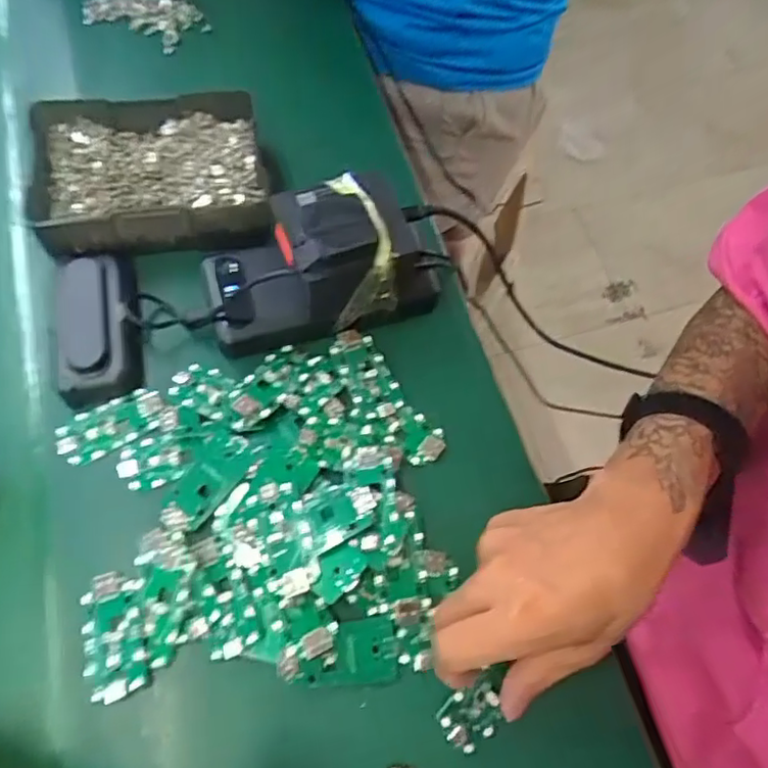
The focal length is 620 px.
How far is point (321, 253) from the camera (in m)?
0.368
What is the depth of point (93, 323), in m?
0.397
